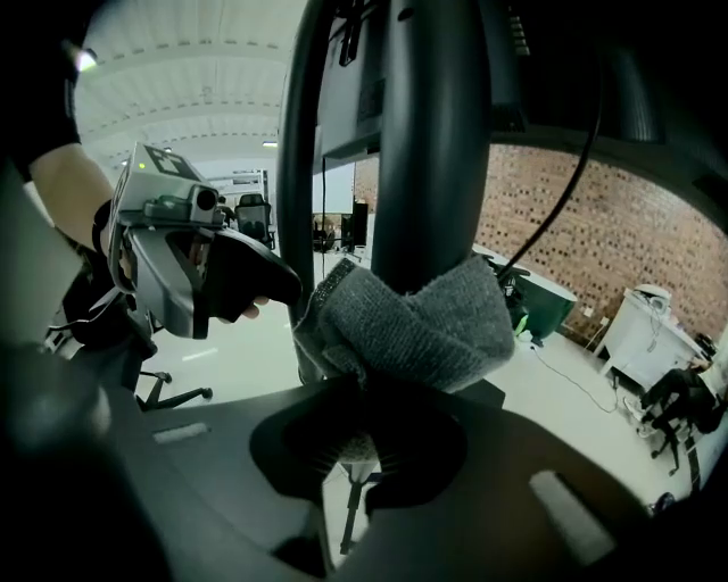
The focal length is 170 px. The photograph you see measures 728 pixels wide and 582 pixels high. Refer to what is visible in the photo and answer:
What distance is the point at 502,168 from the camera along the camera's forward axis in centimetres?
150.9

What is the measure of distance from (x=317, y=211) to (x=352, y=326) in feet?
9.081

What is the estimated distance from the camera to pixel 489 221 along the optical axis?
185.9 cm

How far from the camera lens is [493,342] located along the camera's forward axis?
0.090m

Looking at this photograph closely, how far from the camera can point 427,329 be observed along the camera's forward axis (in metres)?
0.094

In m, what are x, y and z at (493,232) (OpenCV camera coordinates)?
(1.660, -0.755, 1.865)

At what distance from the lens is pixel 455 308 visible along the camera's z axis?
0.315ft

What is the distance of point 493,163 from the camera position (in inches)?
61.62

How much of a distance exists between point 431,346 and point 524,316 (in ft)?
6.377

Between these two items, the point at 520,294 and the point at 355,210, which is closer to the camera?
the point at 520,294

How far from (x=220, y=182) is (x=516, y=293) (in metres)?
5.864

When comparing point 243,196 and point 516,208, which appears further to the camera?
point 243,196

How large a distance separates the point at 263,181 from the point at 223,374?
4.693 metres

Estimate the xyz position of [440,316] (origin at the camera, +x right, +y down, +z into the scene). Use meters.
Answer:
(0.045, 0.015, 0.096)

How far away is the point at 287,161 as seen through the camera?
0.588 feet

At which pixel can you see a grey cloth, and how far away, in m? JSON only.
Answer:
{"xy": [414, 324], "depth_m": 0.095}

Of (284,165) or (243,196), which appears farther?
(243,196)

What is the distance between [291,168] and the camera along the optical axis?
0.183 meters
